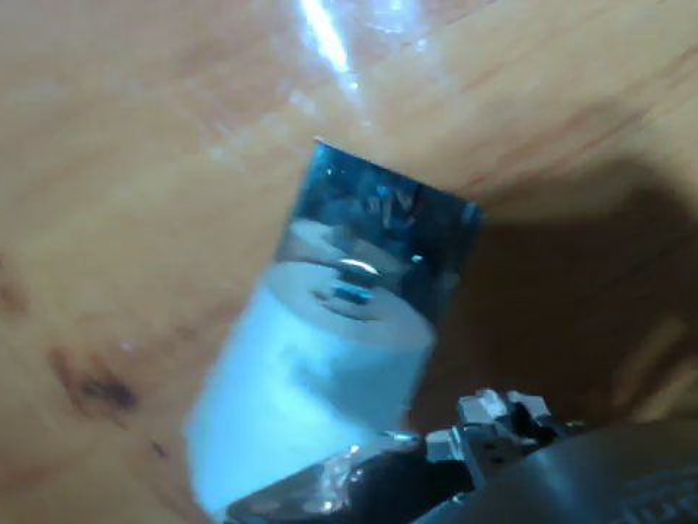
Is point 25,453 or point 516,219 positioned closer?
point 516,219

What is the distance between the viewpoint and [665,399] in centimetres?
37.3

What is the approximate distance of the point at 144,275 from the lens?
37.3 cm

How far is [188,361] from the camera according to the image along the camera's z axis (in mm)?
382

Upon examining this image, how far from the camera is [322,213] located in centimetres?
35.6

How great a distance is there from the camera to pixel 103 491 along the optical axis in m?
0.398

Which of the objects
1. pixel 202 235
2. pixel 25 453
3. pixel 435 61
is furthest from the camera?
pixel 25 453

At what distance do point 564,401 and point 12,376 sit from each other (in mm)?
316

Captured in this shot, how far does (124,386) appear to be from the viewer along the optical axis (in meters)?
0.385

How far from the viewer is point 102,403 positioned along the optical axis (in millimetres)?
388

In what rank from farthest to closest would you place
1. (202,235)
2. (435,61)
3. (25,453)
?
(25,453) → (202,235) → (435,61)

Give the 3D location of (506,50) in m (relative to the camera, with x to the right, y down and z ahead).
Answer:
(0.083, -0.111, 0.342)

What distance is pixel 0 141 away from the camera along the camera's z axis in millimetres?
362

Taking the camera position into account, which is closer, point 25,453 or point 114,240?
point 114,240

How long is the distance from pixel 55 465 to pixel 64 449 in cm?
1.2

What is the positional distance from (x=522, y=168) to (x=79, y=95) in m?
0.238

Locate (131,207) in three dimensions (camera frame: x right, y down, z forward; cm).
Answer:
(-11.8, -3.0, 36.6)

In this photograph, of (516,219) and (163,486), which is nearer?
(516,219)

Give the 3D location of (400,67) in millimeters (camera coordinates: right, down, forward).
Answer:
(27, -102, 346)

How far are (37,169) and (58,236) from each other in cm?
3.7

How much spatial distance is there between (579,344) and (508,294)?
0.167 ft

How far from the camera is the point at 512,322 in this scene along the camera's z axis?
36.9 cm

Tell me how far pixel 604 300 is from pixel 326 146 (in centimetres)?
17.7
